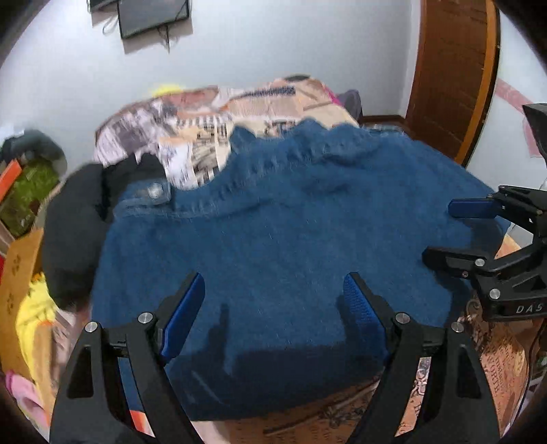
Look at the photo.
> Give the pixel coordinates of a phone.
Not in view
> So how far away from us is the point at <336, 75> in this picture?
127.3 cm
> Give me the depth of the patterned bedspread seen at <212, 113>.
49.6 cm
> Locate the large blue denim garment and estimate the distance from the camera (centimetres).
<274, 232>, 18.6 cm
